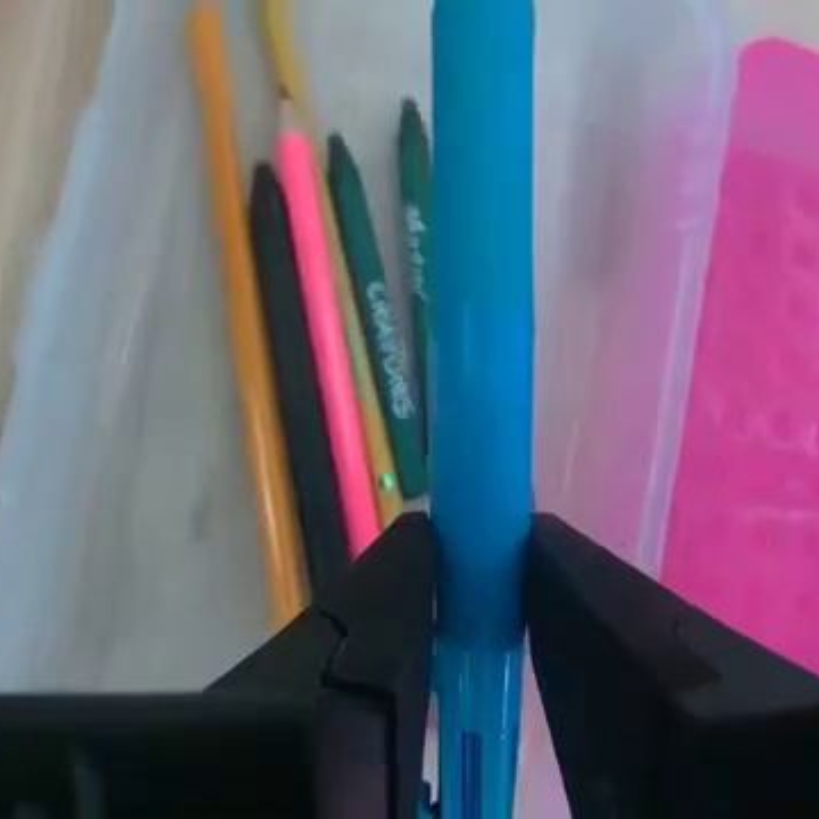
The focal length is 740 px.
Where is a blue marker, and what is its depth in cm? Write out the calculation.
Pixel: (483, 296)
Opposite edges: (431, 409), (533, 409)
Size in pixels = 533 - 431 = 102 px
True size: about 1.3 cm
Distance from the camera = focal length * true size / size in pixels = 740 * 1.3 / 102 = 9.4 cm
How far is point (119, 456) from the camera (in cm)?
16.4
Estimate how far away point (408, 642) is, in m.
0.069
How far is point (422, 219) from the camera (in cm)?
17.9
